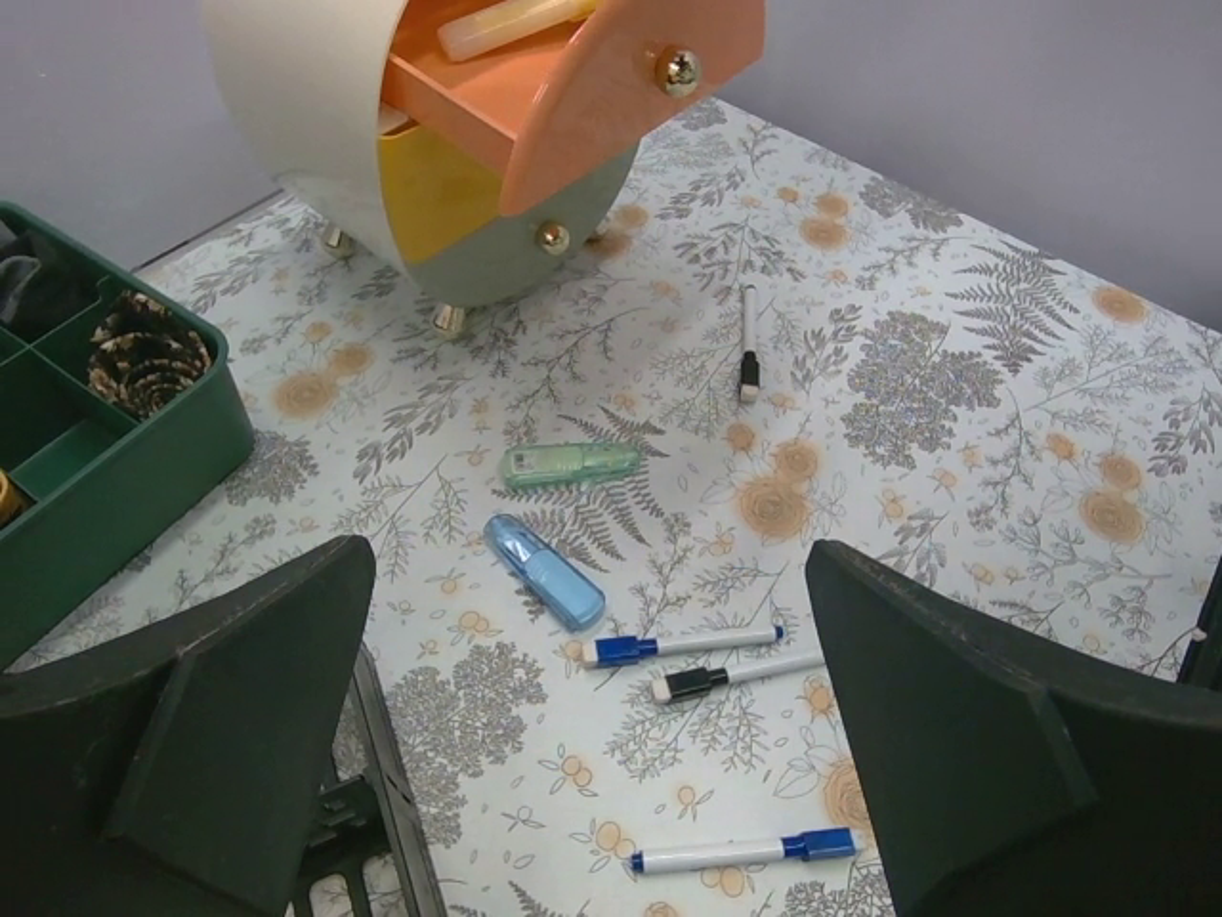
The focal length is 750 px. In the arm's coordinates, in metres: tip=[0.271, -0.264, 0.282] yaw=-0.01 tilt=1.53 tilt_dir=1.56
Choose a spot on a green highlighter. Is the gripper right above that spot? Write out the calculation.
Green highlighter: at (575, 463)
Going straight down, the gripper lands at: (560, 832)
Offset right in the picture ≈ 0.001 m
Offset up in the picture ≈ 0.205 m
Picture right, in the arm's axes = (cos(yaw), sin(yaw)) = (cos(-0.01), sin(-0.01)) = (1.000, -0.010)
Picture up, in the arm's axes = (-sin(yaw), cos(yaw)) = (0.010, 1.000)
Move = offset right × picture right + offset up × picture up = 0.001 × (1.000, -0.010) + 0.205 × (0.010, 1.000) = (0.003, 0.205) m
Target = tip + move = (0.271, -0.264) + (0.003, 0.205) = (0.274, -0.059) m
Length of the move = √(0.003² + 0.205²) = 0.205 m
Lined up (within 0.02 m)? 0.205 ≥ 0.02, so no
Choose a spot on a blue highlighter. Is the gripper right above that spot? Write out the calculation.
Blue highlighter: at (562, 587)
Going straight down, the gripper lands at: (560, 832)
Offset right in the picture ≈ -0.004 m
Offset up in the picture ≈ 0.121 m
Picture right, in the arm's axes = (cos(yaw), sin(yaw)) = (cos(-0.01), sin(-0.01)) = (1.000, -0.010)
Picture up, in the arm's axes = (-sin(yaw), cos(yaw)) = (0.010, 1.000)
Move = offset right × picture right + offset up × picture up = -0.004 × (1.000, -0.010) + 0.121 × (0.010, 1.000) = (-0.003, 0.121) m
Target = tip + move = (0.271, -0.264) + (-0.003, 0.121) = (0.268, -0.143) m
Length of the move = √((-0.003)² + 0.121²) = 0.121 m
Lined up (within 0.02 m)? 0.121 ≥ 0.02, so no
